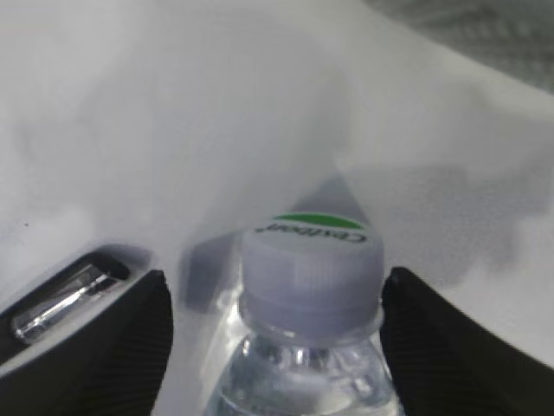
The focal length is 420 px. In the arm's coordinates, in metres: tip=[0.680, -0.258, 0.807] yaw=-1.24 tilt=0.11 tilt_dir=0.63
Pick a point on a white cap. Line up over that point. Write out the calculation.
White cap: pixel (312, 264)
Spot straight below the gripper: (275, 280)
Gap right in the picture ≈ 0.008 m
Gap up in the picture ≈ 0.020 m
Picture right, in the arm's axes = (cos(yaw), sin(yaw)) = (cos(-1.24), sin(-1.24)) = (0.325, -0.946)
Picture up, in the arm's axes = (-sin(yaw), cos(yaw)) = (0.946, 0.325)
Move = gap right × picture right + gap up × picture up = 0.008 × (0.325, -0.946) + 0.020 × (0.946, 0.325) = (0.022, -0.001) m
Goal = tip + move = (0.680, -0.258) + (0.022, -0.001) = (0.702, -0.259) m
Length of the move = √(0.022² + (-0.001)²) = 0.022 m
Lined up before moving (within 0.02 m)? 0.022 ≥ 0.02, so no
